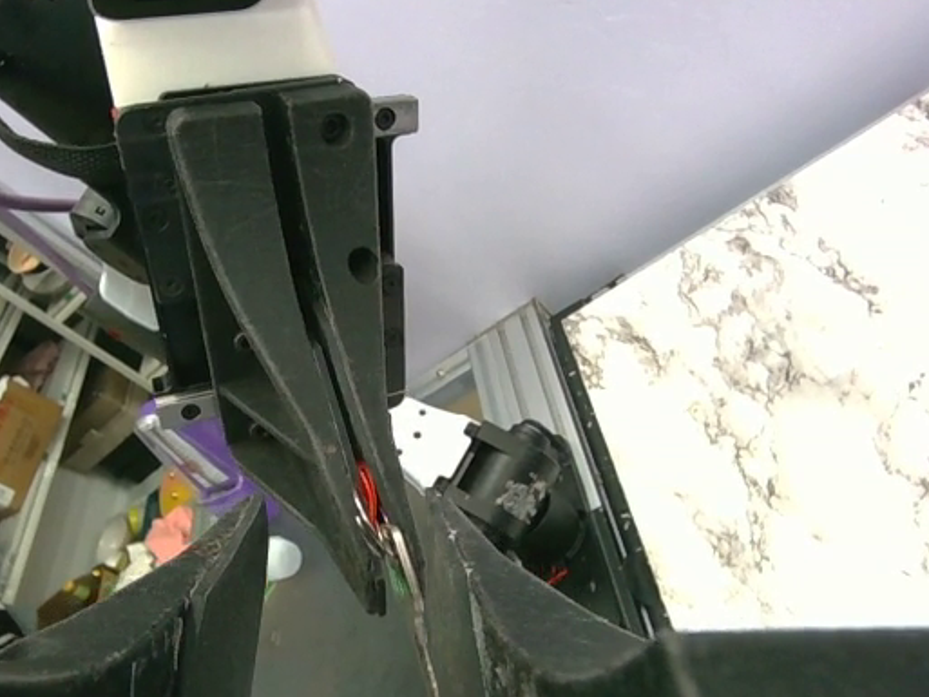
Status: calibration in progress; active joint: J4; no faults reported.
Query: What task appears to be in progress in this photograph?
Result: Handling a thin, wire-like item with grippers
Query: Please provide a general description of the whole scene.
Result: Black robotic gripper fingers occupy the centre and the lower edge of the view, with thin metallic and red items where they meet. A white surface with a brown marbled pattern lies to the right, beside a plain pale surface. Shelving, a cardboard box and assorted colourful objects are visible in the background on the left.
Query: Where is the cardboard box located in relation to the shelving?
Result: The cardboard box is on the shelving at the left side of the view.
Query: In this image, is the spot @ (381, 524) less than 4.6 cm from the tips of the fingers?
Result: yes
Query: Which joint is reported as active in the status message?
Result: J4
